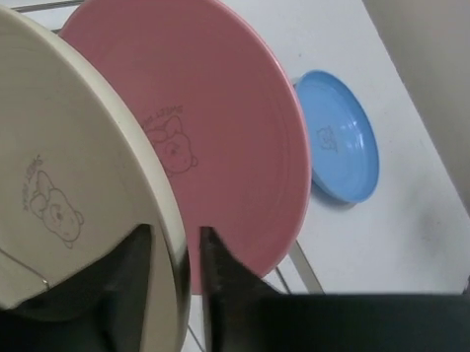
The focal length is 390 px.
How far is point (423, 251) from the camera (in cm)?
66.2
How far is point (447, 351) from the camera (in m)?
0.032
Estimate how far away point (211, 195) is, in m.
0.244
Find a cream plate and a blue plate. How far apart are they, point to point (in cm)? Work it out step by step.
Cream plate: at (1, 103), depth ≈ 18.2 cm
Blue plate: at (346, 160), depth ≈ 57.7 cm
Gap across the image ≈ 32.4 cm
Depth gap = 57.7 - 18.2 = 39.5 cm
Total distance = sqrt(gap across the image^2 + depth gap^2) = sqrt(32.4^2 + 39.5^2) = 51.1 cm
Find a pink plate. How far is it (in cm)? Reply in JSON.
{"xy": [209, 94], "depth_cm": 21.9}
